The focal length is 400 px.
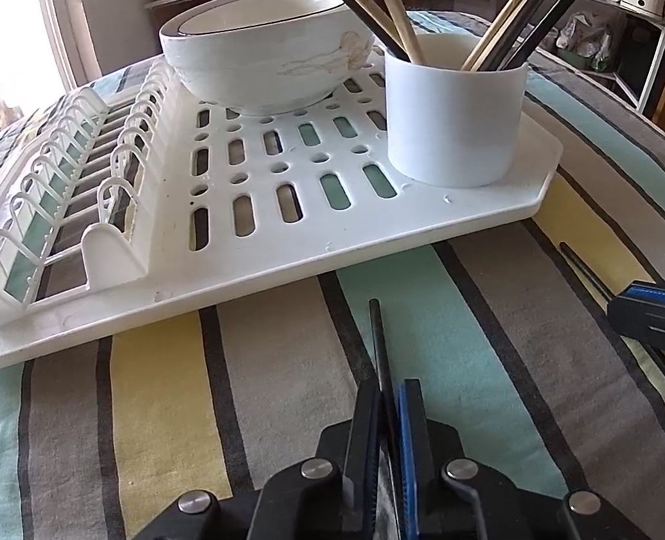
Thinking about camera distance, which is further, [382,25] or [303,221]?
[303,221]

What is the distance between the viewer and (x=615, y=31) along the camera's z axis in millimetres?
1000

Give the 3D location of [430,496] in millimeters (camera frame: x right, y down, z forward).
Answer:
(19, 46, 69)

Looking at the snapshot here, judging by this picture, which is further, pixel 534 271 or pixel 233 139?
pixel 233 139

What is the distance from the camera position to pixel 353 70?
0.237 meters

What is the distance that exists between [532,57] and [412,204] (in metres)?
0.316

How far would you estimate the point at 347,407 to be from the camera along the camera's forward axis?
127mm

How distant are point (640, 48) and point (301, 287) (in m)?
1.593

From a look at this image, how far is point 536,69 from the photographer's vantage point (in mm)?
317

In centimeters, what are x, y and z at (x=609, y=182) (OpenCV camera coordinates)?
(17.0, -5.8, 19.8)

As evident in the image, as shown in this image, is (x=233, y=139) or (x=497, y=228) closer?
(x=497, y=228)

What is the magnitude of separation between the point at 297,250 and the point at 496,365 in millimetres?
90

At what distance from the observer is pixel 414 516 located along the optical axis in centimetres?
6.6

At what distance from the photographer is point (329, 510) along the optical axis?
0.230 ft

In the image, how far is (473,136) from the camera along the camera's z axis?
0.158 meters

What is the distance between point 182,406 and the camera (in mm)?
131

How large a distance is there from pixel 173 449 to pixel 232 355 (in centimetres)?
4.2

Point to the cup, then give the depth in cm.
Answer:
(455, 121), 15.3 cm
